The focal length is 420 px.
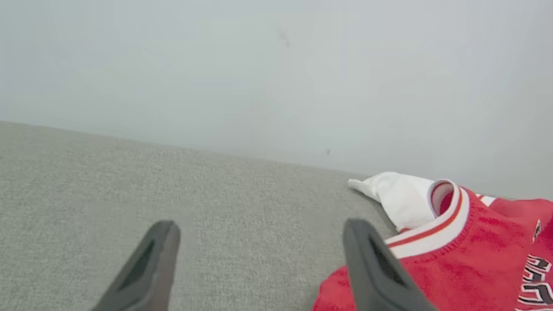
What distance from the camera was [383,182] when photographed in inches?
14.85

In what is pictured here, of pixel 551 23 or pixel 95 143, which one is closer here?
pixel 95 143

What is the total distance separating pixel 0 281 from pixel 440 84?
0.67m

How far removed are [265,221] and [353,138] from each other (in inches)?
17.56

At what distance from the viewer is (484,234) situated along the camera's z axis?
271 mm

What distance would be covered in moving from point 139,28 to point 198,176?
1.058 feet

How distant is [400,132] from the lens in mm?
731

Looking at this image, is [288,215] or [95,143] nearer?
[288,215]

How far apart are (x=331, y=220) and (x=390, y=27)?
0.41 m

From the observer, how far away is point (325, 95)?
26.51 inches

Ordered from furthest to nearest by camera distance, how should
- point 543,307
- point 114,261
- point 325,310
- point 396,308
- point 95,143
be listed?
point 95,143
point 543,307
point 114,261
point 325,310
point 396,308

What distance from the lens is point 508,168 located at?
0.81 m

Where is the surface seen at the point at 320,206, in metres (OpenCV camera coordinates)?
(0.036, 0.043, 0.348)

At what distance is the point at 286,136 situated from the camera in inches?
27.46

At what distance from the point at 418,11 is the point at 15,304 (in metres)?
0.62

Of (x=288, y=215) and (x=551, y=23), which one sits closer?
(x=288, y=215)

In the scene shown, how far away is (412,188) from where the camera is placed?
356 mm

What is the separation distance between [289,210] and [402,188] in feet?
0.34

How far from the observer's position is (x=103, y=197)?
286mm

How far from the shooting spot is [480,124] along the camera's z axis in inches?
29.62

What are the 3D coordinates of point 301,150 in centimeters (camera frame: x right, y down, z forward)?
(4.1, -0.7, 71.6)

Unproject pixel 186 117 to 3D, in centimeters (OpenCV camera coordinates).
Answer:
(-14.1, -5.9, 64.9)

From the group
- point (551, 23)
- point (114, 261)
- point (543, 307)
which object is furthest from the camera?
point (551, 23)
